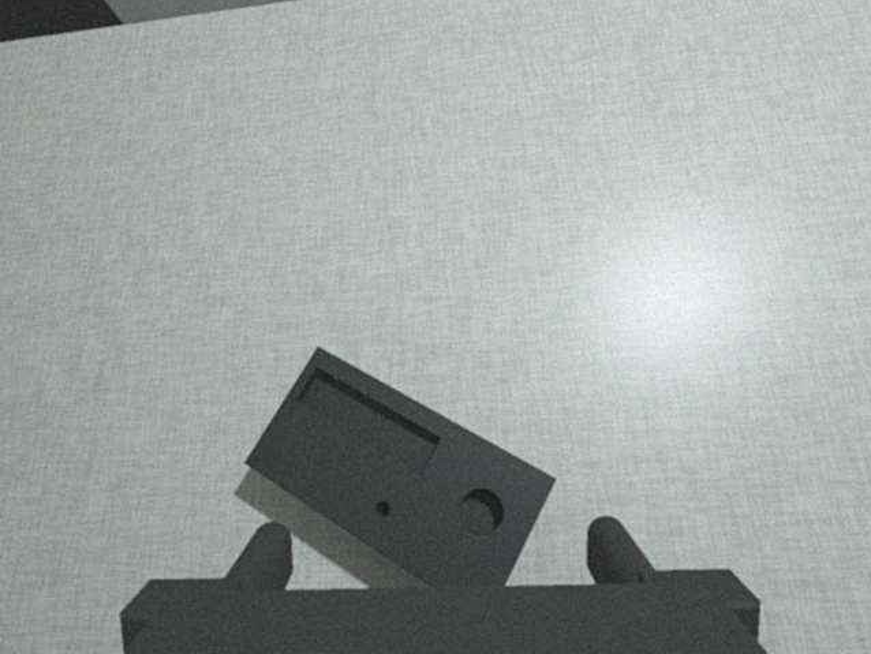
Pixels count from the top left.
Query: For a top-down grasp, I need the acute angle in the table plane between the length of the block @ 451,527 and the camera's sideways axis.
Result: 30°
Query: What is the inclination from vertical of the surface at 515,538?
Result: 90°
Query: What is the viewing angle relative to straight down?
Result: 19°
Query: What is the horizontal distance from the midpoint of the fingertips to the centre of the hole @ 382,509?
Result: 0.03 m
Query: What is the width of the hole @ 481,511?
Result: 0.02 m
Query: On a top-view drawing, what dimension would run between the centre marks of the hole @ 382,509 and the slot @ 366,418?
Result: 0.04 m
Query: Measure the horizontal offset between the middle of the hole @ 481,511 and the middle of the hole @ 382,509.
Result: 0.04 m
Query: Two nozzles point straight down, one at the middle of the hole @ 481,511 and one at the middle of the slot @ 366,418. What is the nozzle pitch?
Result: 0.06 m
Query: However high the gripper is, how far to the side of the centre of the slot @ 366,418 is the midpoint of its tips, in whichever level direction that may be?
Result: 0.06 m
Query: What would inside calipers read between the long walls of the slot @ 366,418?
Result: 0.02 m
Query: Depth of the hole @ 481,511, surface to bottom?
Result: 0.01 m
